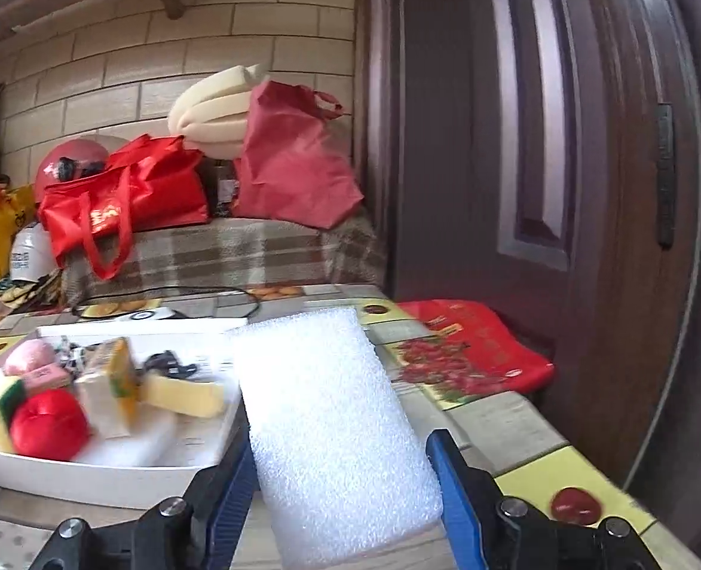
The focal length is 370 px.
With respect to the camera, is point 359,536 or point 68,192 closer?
point 359,536

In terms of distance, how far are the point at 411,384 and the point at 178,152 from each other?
0.673 metres

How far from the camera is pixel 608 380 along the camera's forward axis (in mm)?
314

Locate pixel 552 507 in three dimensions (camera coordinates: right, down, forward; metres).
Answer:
(0.130, 0.134, 0.175)

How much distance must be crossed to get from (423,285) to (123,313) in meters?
0.620

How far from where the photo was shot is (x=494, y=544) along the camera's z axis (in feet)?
0.196

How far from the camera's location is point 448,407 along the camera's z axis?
29.8 centimetres

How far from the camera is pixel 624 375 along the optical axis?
11.49 inches

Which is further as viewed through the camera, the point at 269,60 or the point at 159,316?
the point at 269,60

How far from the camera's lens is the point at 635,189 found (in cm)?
27.6

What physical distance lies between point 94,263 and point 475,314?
0.808 m

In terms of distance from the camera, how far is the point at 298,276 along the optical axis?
74.9 centimetres

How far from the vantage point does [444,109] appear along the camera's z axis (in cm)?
75.3

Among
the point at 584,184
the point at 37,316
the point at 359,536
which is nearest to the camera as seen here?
the point at 359,536

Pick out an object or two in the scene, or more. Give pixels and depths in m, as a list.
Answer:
- white foam block [333,432]: 0.104 m

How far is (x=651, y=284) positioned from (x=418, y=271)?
568 millimetres

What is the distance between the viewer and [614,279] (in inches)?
12.13

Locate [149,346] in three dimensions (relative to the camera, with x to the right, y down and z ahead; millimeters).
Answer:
(-235, 64, 382)
